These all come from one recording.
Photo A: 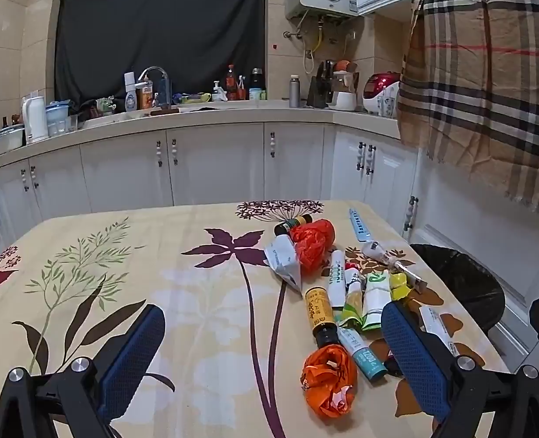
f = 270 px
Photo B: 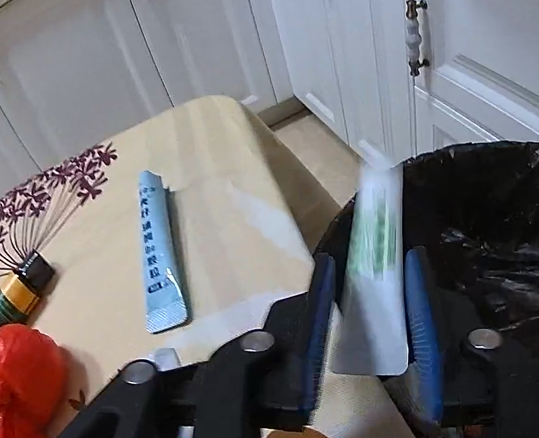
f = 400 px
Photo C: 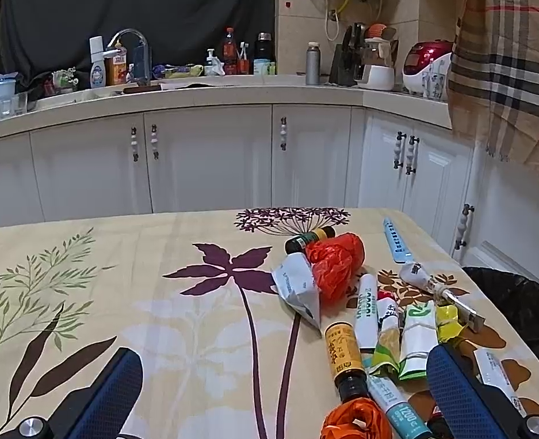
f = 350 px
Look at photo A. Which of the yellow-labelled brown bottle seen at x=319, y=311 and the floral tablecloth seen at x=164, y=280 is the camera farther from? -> floral tablecloth
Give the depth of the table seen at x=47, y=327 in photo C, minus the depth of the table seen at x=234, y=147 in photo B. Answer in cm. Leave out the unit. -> 4.2
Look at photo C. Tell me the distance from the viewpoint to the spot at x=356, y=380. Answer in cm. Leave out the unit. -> 21.8
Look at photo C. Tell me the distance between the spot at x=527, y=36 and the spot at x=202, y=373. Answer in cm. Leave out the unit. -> 72.7
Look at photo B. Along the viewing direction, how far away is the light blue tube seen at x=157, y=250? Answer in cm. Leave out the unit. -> 18.8
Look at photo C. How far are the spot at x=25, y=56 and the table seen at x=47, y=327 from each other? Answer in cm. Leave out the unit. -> 179.8
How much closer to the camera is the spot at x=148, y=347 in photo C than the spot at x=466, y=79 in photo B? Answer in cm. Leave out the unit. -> 17.9
